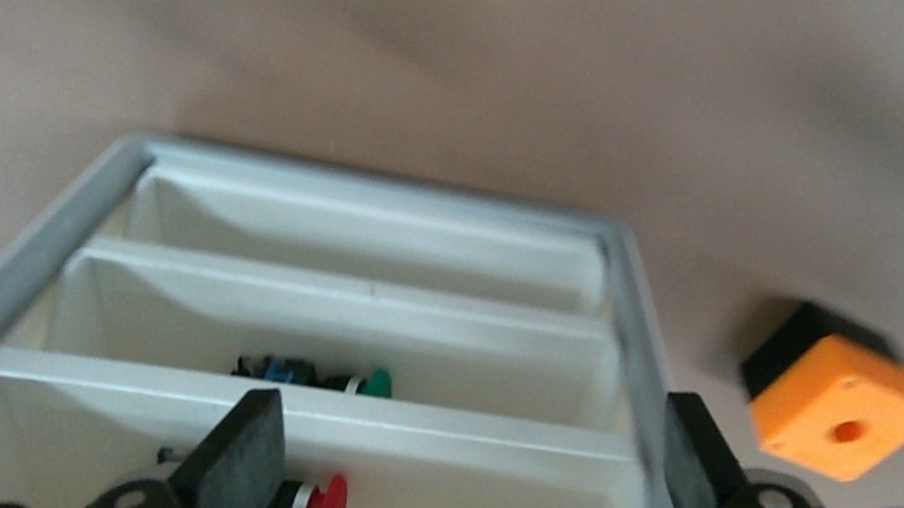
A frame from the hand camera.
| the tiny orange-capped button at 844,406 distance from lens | 38 centimeters |
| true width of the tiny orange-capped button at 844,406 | 9 centimeters |
